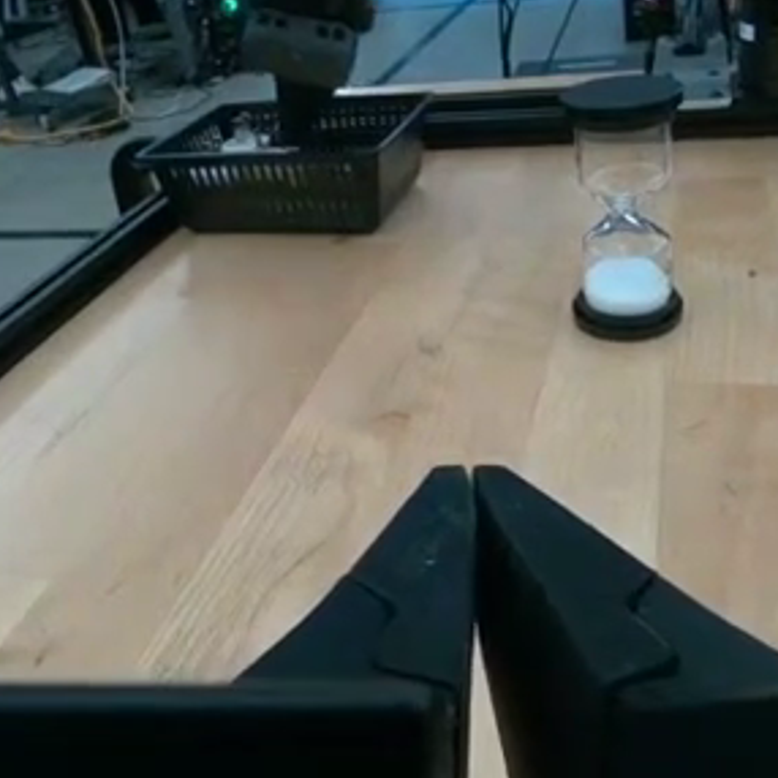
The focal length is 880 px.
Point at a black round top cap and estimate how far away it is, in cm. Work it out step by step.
Pixel: (629, 102)
Edges: (561, 102), (681, 102)
Size in pixels = 681 − 561 = 120 px
Actual size ≈ 4.4 cm
Depth = focal length × actual size ÷ size in pixels = 880 × 4.4 ÷ 120 = 32.3 cm
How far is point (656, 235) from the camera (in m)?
0.364
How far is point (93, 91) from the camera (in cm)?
402.5
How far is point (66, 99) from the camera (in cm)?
399.4
